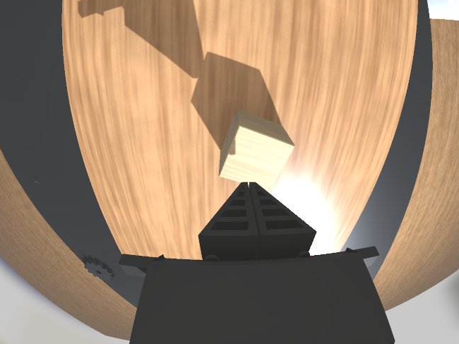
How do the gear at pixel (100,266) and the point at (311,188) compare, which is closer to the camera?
point at (311,188)

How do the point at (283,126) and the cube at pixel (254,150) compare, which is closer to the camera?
cube at pixel (254,150)

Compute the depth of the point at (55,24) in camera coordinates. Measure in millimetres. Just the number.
106

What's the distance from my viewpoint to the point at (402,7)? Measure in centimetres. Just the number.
9.7

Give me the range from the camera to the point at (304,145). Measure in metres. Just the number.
0.172

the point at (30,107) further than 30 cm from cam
no

